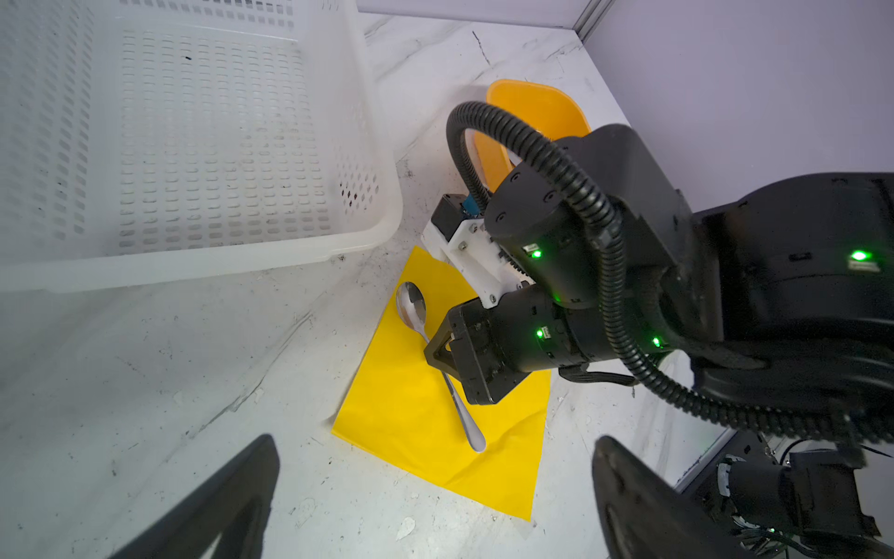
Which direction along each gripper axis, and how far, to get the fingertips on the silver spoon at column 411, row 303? Left by 25 millimetres / down by 80 millimetres / forward by 212 millimetres
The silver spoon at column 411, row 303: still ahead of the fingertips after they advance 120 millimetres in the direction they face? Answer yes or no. Yes
